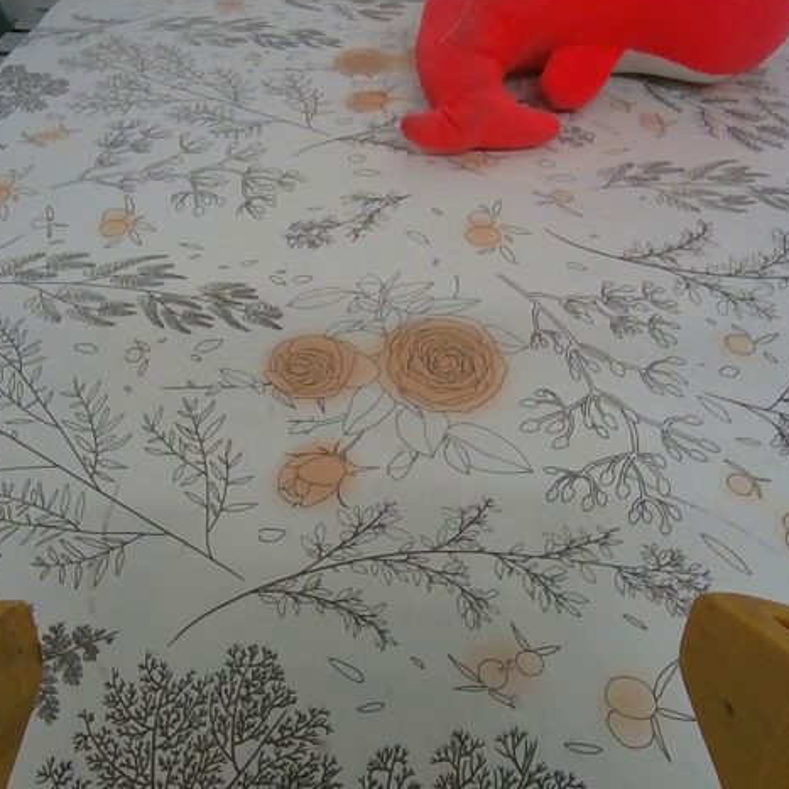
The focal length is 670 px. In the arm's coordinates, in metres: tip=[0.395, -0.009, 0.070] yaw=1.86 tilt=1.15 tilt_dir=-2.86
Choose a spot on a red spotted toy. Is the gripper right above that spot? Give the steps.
Red spotted toy: at (576, 29)
Going straight down, the gripper lands at: (356, 739)
Offset right in the picture ~ 0.098 m
Offset up in the picture ~ 0.266 m
Picture right, in the arm's axes = (cos(yaw), sin(yaw)) = (cos(1.86), sin(1.86)) = (-0.285, 0.958)
Picture up, in the arm's axes = (-sin(yaw), cos(yaw)) = (-0.958, -0.285)
Move = offset right * picture right + offset up * picture up = 0.098 * (-0.285, 0.958) + 0.266 * (-0.958, -0.285) = (-0.283, 0.018) m
Target = tip + move = (0.395, -0.009) + (-0.283, 0.018) = (0.112, 0.009) m
Distance to move = sqrt((-0.283)**2 + 0.018**2) = 0.284 m
Lined up (within 0.02 m)? 0.284 >= 0.02, so no
